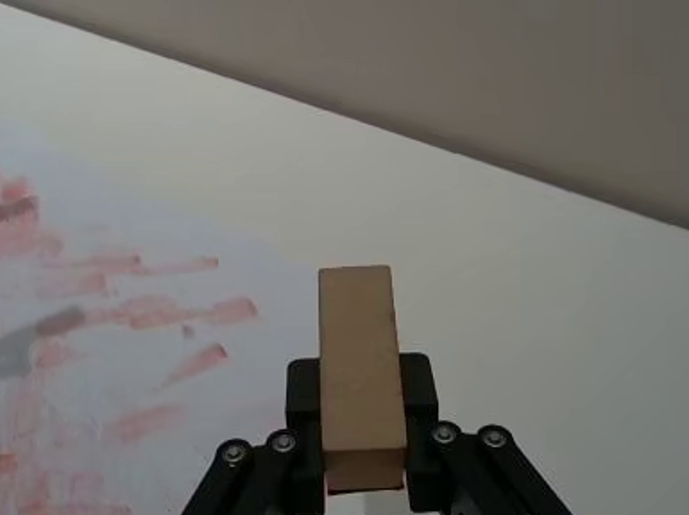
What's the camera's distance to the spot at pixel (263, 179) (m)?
0.393 meters.
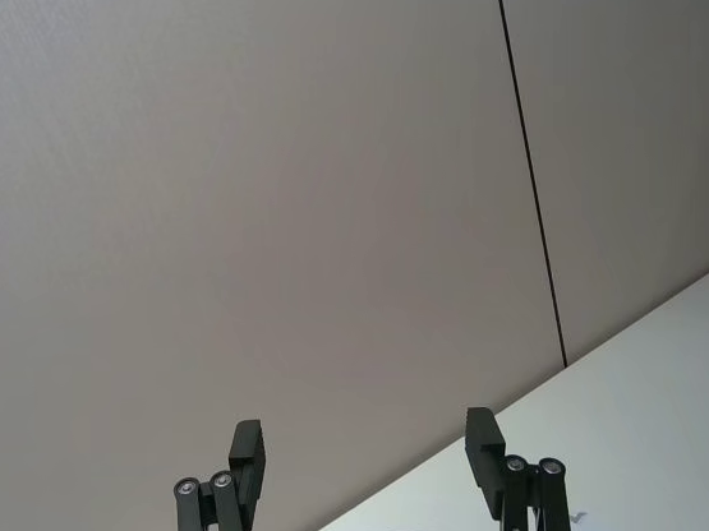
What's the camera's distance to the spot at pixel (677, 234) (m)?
0.650 meters.
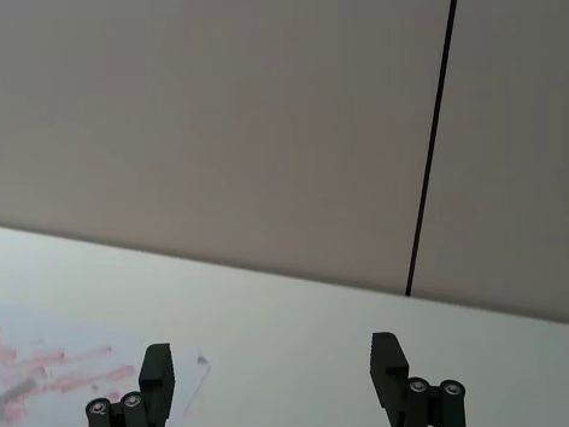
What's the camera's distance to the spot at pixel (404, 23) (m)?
0.399 meters.
